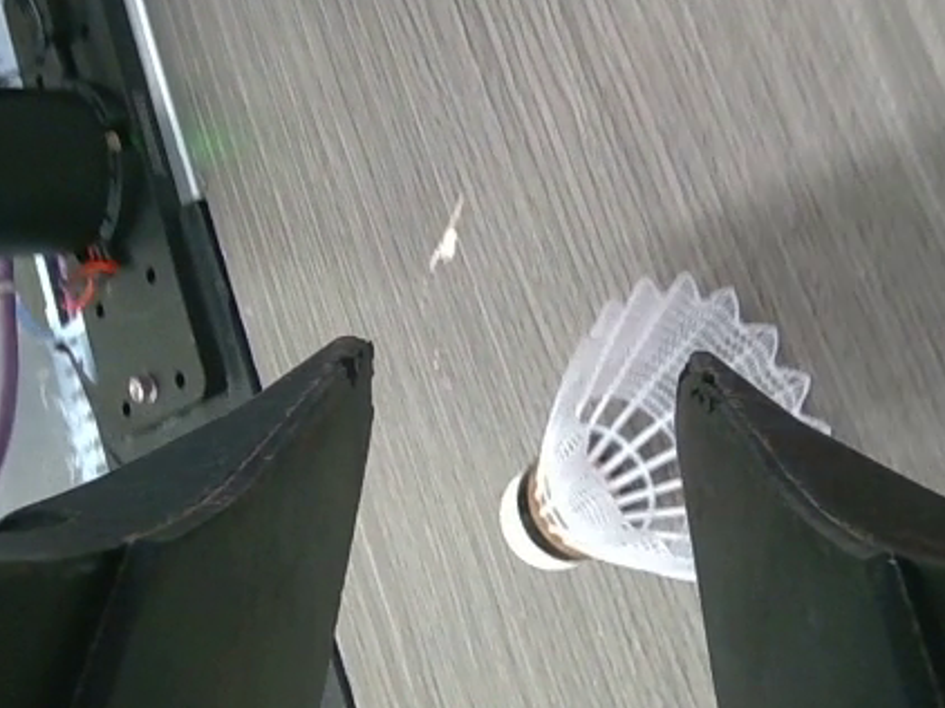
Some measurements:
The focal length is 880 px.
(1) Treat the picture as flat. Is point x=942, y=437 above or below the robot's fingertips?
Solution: Below.
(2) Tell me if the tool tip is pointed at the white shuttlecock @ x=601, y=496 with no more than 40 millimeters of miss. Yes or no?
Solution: No.
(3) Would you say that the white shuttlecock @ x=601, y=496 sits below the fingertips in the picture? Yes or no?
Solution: Yes.
